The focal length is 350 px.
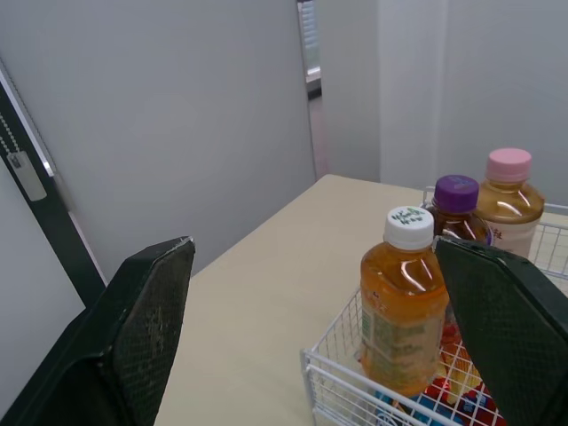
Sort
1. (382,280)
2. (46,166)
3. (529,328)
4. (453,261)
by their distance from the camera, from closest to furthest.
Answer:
(529,328) < (453,261) < (382,280) < (46,166)

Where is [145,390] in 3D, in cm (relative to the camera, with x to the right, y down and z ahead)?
(-2.7, 3.4, 6.6)

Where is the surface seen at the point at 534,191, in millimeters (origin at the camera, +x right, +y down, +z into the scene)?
(209, -20, 292)

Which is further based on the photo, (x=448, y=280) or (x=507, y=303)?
(x=448, y=280)

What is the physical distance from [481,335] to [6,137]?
25.41 inches

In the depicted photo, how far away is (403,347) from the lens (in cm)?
25.1

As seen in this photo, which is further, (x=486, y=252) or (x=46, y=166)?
(x=46, y=166)

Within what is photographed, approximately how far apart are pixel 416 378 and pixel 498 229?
0.447 ft

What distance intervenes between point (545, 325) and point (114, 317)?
0.247ft

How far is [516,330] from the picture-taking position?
0.068 m

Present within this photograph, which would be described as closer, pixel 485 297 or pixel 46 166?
pixel 485 297

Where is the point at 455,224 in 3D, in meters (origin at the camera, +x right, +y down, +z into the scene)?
(0.136, 0.009, 0.280)

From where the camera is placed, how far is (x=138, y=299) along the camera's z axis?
6.4cm

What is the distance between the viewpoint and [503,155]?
0.945ft

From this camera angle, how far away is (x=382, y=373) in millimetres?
282

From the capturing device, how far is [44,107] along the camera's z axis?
0.559 meters

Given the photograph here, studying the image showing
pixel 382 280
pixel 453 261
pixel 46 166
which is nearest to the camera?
pixel 453 261

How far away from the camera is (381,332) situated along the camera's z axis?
10.17 inches

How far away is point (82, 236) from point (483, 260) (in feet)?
2.312

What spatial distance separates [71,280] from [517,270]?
2.365ft

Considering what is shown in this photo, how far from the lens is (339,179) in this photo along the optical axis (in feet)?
3.003

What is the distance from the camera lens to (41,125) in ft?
1.832
